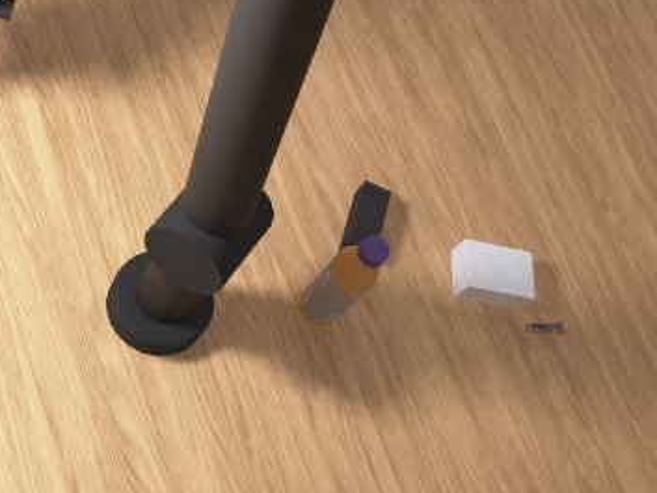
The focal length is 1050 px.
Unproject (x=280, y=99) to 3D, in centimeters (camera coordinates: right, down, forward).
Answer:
(-3.3, -10.1, 72.9)

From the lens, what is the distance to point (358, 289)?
1.059 metres

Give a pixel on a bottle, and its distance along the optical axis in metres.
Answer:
(343, 281), 1.056 metres

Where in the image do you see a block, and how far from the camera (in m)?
(365, 214), 1.189 m

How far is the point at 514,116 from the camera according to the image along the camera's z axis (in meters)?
1.395

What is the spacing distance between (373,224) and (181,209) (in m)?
0.349

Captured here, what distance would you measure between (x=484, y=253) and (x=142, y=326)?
16.67 inches

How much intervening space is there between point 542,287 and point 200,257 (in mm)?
556

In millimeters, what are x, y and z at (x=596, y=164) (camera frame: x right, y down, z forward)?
(362, -110, 1417)

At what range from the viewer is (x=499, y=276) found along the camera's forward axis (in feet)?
4.014

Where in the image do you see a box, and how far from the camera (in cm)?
[492,274], 122.0 cm

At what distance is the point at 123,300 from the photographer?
103.0 cm

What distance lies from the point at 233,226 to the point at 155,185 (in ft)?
0.979

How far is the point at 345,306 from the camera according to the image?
3.602 feet

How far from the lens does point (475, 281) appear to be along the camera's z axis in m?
1.206

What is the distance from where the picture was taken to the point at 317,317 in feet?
3.697

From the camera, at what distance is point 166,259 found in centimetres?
90.7
